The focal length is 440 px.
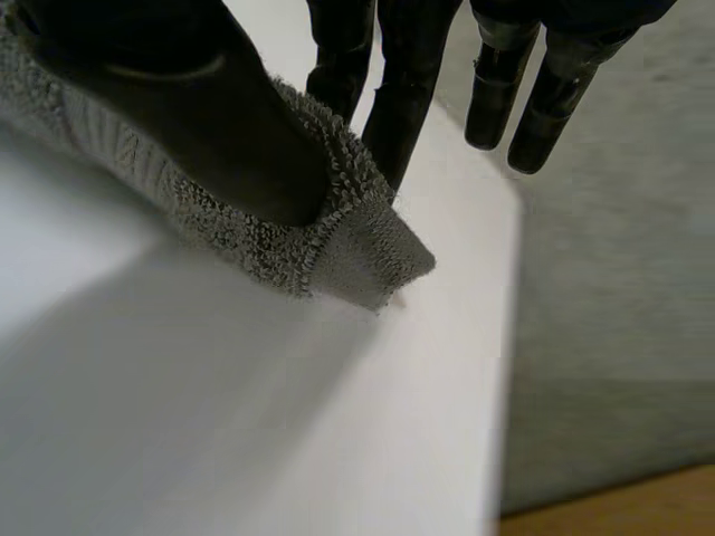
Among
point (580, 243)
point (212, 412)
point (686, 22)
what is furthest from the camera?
point (580, 243)

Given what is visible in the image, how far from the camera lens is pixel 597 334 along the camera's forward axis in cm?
67.7

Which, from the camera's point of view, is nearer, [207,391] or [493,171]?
[207,391]

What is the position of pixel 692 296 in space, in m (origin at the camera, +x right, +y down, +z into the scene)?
(0.457, 0.043, 0.589)

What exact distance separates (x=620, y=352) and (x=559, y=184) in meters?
0.28

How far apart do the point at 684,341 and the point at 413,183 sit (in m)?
0.48

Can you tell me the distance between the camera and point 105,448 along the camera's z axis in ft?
0.61

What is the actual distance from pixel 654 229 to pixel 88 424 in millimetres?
651

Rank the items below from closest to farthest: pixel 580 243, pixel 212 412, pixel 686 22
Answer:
pixel 212 412, pixel 686 22, pixel 580 243

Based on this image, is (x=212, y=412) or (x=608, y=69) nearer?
(x=212, y=412)

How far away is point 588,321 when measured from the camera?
673 mm

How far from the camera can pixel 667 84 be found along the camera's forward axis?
502 millimetres

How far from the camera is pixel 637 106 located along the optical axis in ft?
1.73

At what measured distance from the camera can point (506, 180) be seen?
621 millimetres

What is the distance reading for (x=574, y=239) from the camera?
0.63 metres

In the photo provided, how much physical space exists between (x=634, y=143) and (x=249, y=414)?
0.56m

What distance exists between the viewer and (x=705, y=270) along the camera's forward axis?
0.57 m

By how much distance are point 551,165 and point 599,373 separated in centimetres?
35.2

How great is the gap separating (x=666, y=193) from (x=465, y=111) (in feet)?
0.90

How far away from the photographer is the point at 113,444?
18.9 cm

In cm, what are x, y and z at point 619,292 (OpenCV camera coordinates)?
(38.5, 4.0, 63.3)

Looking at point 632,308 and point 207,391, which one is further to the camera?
point 632,308

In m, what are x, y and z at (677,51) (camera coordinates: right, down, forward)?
(0.360, -0.236, 0.485)
